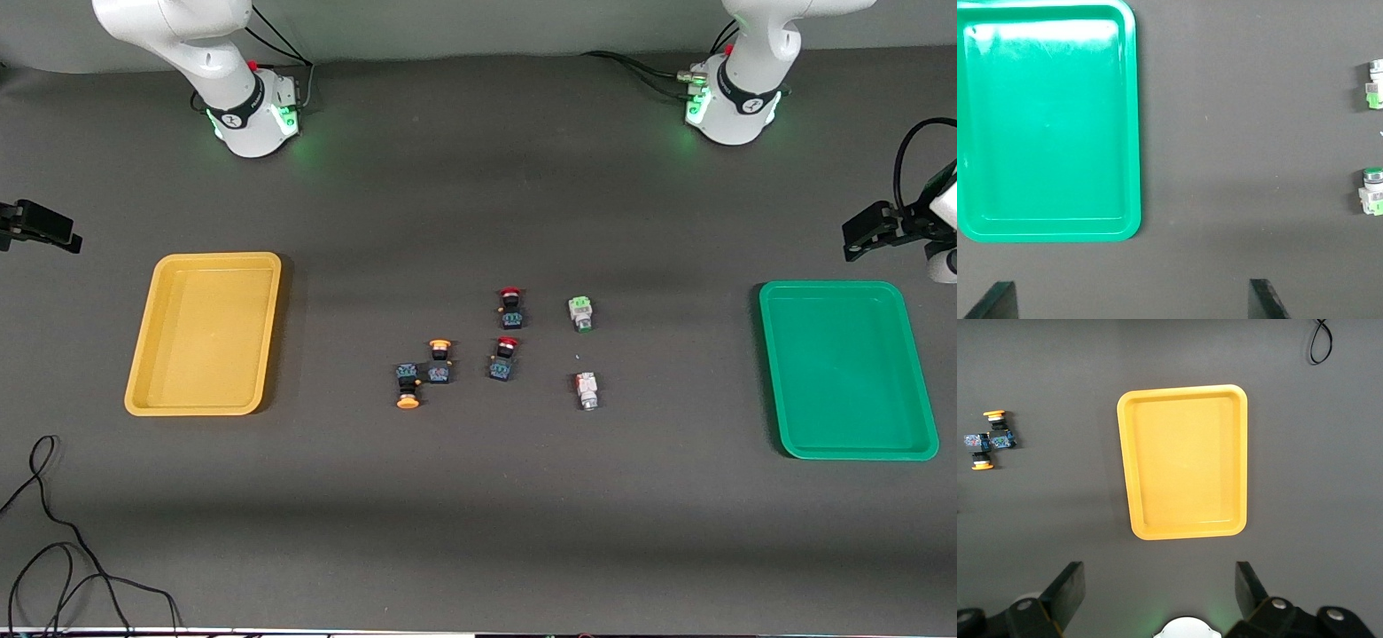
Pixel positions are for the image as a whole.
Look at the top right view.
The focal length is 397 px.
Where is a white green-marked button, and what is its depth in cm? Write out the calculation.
Location: (1375, 191)
Opposite edges: (1375, 169), (1378, 215)
Size in the image = √((1378 − 1375)² + (215 − 169)²) = 46 px
Actual size ≈ 6.4 cm
Distance = focal length × actual size ÷ size in the image = 397 × 6.4 ÷ 46 = 55.2 cm
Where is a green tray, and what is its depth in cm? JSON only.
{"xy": [1039, 116], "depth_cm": 55.8}
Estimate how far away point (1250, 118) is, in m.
0.554
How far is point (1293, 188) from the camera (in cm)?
57.3
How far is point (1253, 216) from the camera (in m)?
0.582
